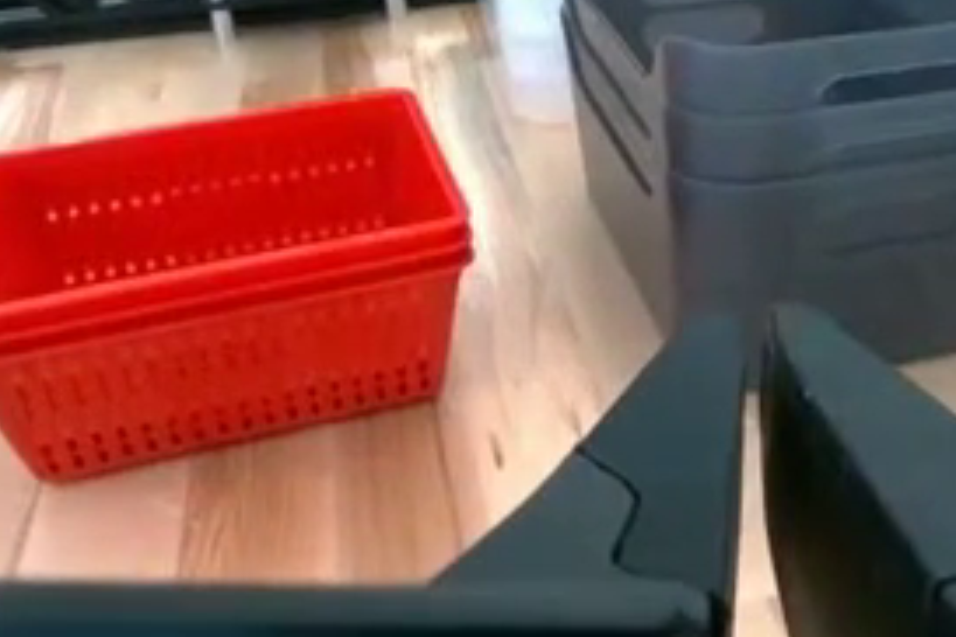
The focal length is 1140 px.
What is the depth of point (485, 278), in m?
0.447
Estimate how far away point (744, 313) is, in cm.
37.3
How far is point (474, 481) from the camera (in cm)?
35.0
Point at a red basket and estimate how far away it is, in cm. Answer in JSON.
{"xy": [194, 274], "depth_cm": 32.6}
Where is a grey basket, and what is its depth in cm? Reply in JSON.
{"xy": [761, 12], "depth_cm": 53.3}
